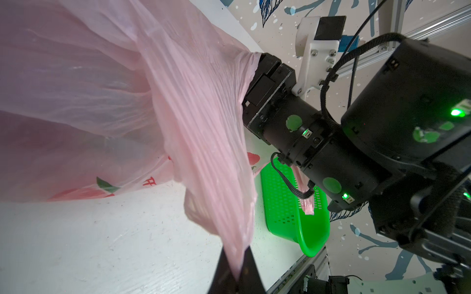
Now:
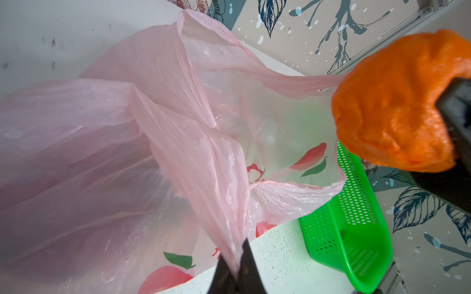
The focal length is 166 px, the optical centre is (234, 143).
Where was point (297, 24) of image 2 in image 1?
[288, 23]
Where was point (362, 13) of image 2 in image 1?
hidden
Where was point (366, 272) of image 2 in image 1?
[311, 242]
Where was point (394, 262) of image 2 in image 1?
[325, 247]
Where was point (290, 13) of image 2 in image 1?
[285, 10]
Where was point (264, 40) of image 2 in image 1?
[256, 28]
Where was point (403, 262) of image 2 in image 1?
[332, 247]
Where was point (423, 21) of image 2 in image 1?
[377, 57]
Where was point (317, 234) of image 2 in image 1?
[277, 208]
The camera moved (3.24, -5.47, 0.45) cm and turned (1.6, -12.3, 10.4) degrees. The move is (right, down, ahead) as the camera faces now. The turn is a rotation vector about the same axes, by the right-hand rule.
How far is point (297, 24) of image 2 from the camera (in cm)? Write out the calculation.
In image 1: (288, 23)
Lens distortion: small, but non-square pixels can throw off triangulation
Depth: about 55.3 cm
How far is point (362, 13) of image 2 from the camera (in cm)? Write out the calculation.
In image 1: hidden, so can't triangulate
Depth: about 55.6 cm
